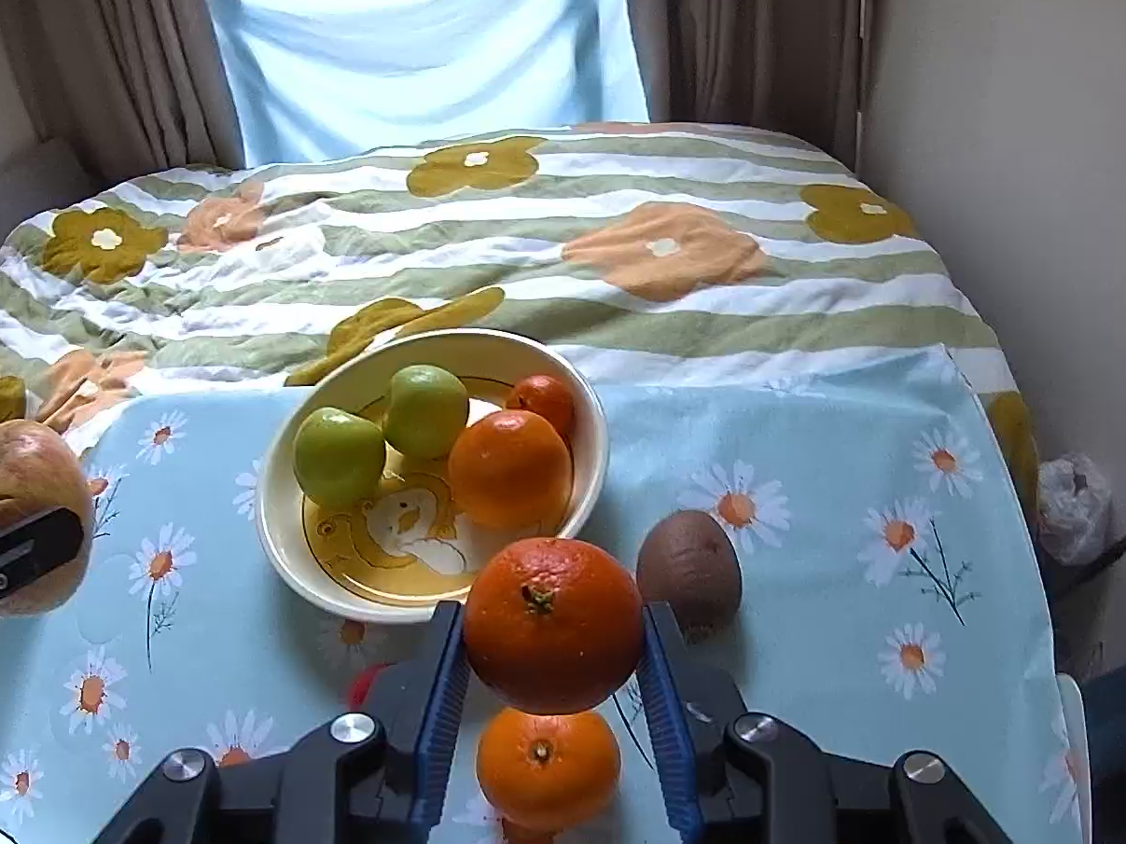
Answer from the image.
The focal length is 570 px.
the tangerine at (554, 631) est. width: 3.5 centimetres.
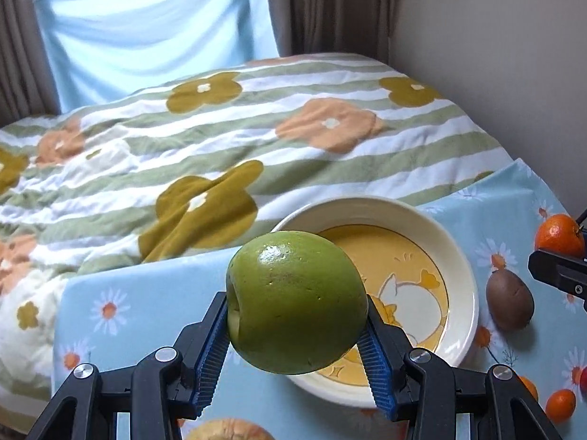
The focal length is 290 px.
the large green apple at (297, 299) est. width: 5.1 centimetres.
